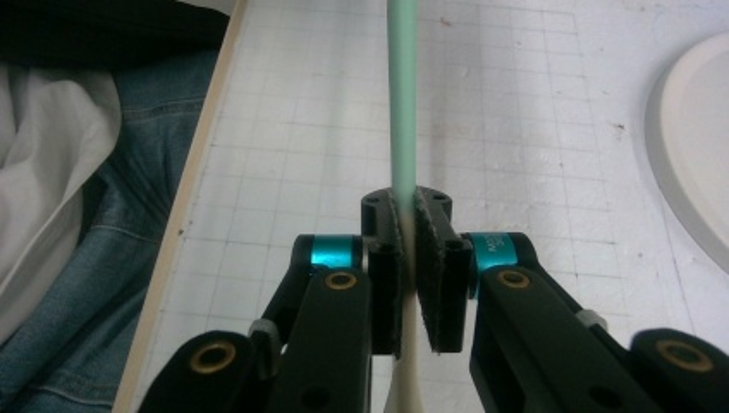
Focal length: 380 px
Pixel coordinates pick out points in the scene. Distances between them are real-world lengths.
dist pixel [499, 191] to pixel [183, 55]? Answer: approx. 28.8 cm
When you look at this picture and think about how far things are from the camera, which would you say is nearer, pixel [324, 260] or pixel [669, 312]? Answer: pixel [324, 260]
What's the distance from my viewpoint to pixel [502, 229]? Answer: approx. 20.9 cm
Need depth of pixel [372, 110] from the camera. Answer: approx. 23.8 cm
